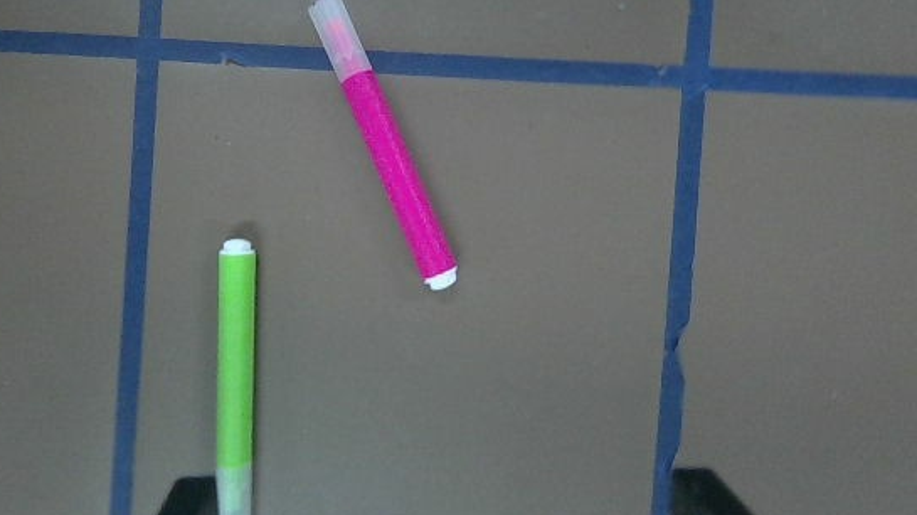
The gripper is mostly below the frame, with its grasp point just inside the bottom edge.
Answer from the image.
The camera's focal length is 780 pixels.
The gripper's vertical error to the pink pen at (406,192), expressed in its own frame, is 5 centimetres up.
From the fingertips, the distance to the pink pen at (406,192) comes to 19 centimetres.
